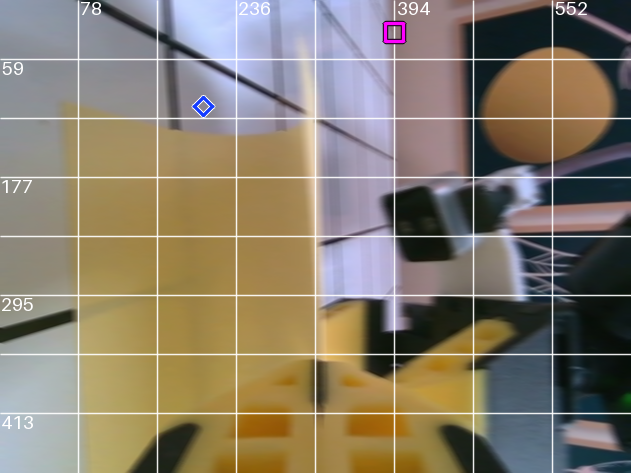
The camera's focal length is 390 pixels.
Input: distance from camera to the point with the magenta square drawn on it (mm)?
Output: 662 mm.
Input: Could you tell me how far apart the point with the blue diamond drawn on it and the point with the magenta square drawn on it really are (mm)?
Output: 596 mm.
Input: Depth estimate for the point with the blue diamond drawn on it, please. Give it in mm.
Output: 179 mm.
